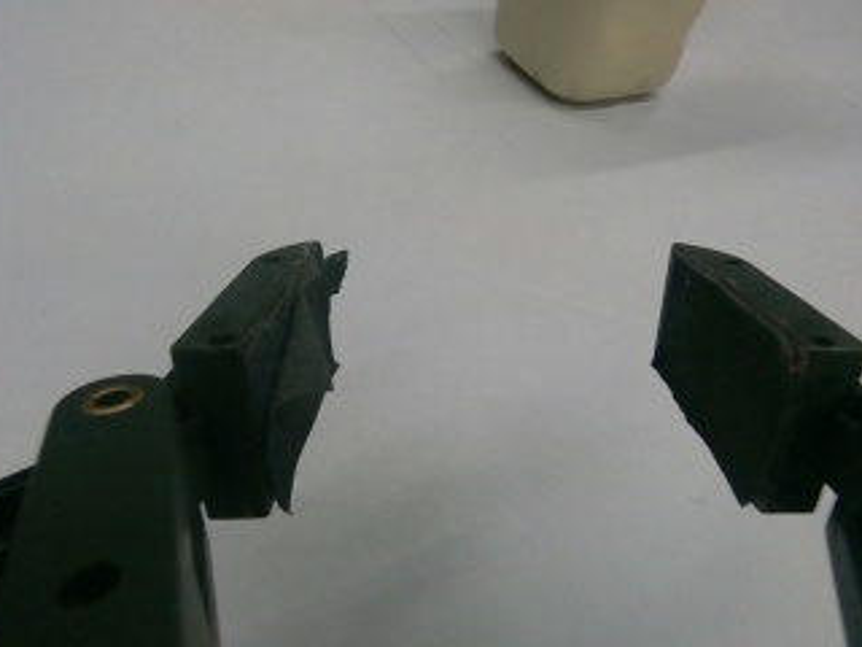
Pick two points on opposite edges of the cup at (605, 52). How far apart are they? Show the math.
Physical span ≈ 9.1 cm
Endpoints: (502, 52), (682, 52)
Span in the image = 682 − 502 = 180 px
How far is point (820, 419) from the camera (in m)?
0.08
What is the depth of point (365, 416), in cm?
15.6
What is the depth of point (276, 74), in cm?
27.5
